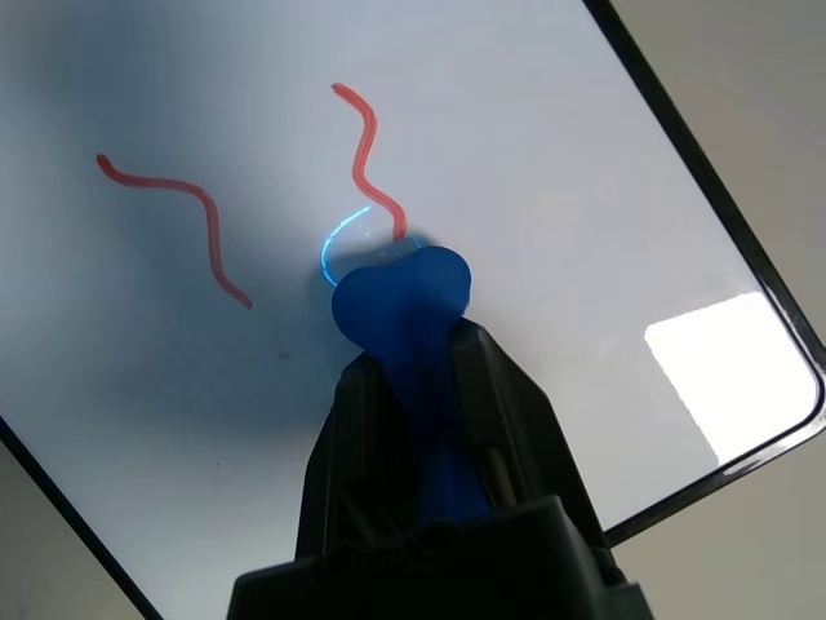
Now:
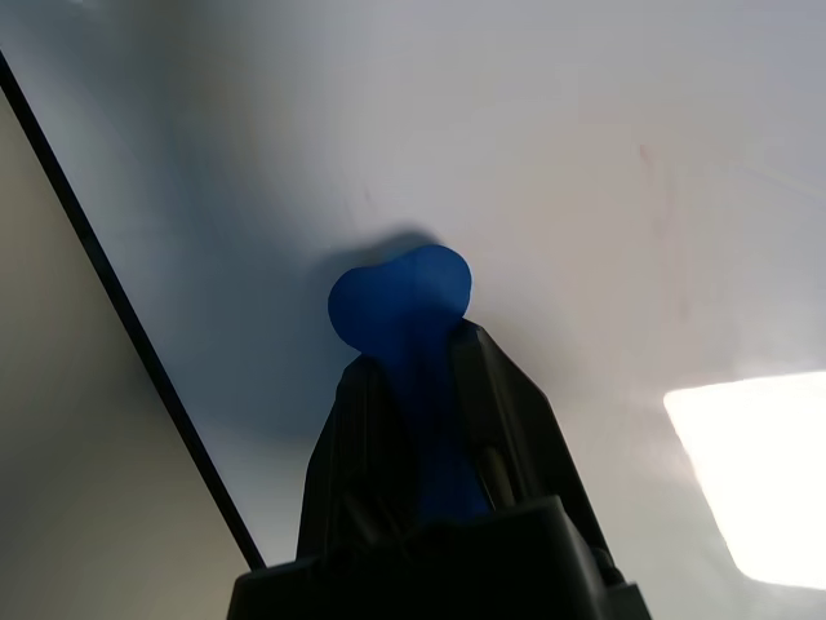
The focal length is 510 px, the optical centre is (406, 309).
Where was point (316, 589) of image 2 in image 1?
on the gripper
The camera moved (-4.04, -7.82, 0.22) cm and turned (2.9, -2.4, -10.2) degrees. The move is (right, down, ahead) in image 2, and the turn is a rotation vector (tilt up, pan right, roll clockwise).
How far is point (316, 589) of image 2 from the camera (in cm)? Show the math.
Match in image 1: it moves with the camera, so can't triangulate
Depth: about 6.7 cm
